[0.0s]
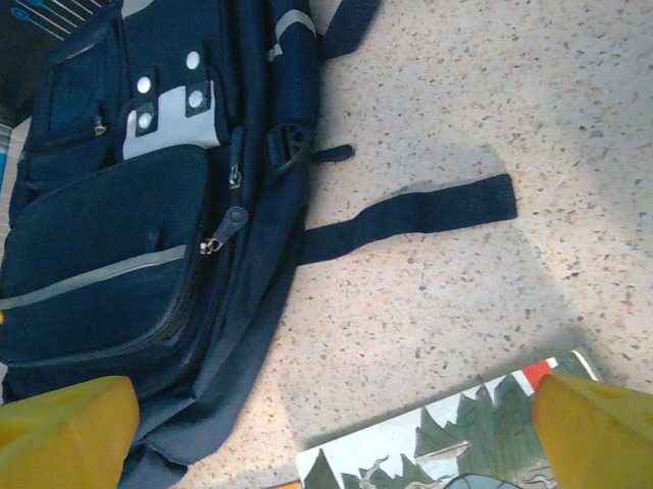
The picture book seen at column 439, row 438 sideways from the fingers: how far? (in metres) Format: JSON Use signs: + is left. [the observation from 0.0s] {"left_m": -0.055}
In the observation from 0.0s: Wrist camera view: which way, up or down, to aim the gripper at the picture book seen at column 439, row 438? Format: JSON {"result": "down"}
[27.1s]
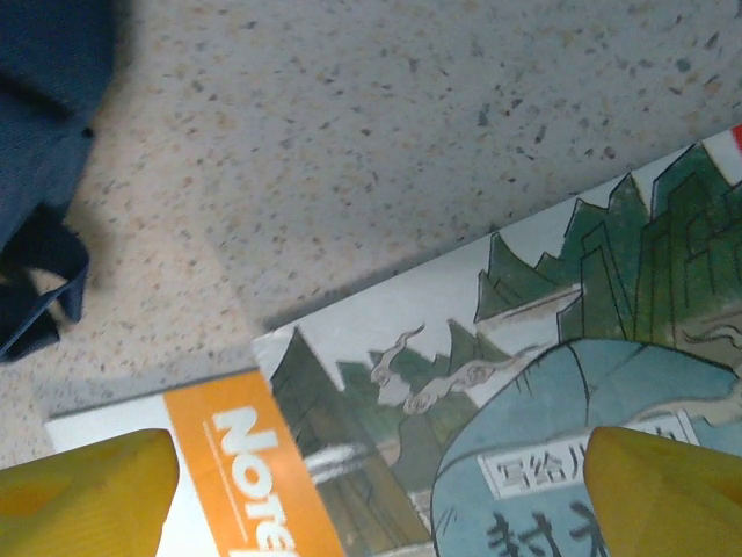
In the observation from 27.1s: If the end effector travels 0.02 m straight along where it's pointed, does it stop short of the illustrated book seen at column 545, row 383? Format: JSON {"result": true}
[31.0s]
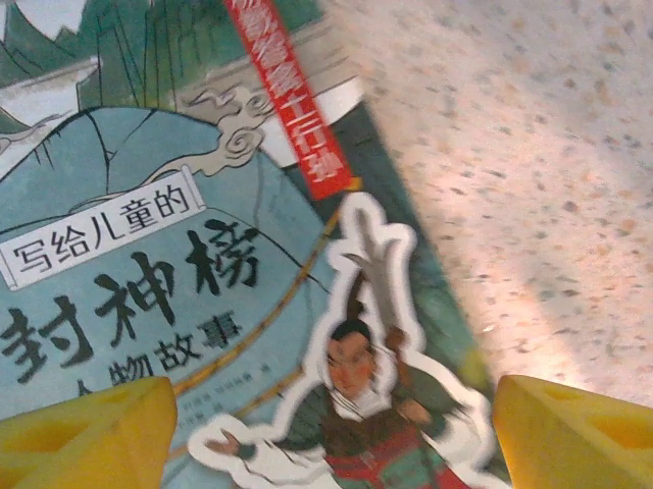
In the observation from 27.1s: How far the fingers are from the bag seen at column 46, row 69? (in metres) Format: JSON {"result_m": 0.151}
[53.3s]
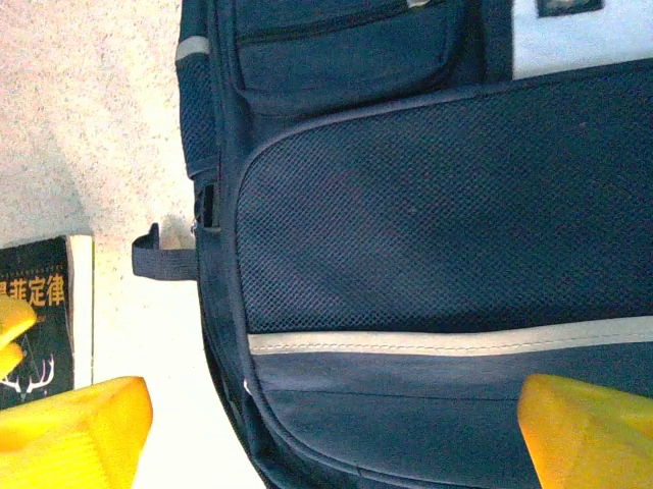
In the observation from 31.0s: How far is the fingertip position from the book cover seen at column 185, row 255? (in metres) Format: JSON {"result_m": 0.065}
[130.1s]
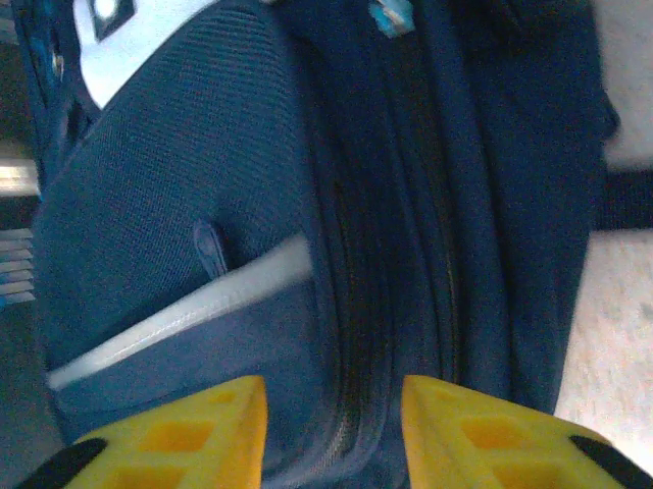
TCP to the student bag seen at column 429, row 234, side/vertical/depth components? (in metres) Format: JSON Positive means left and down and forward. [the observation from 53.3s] {"left_m": -0.041, "down_m": -0.003, "forward_m": 0.085}
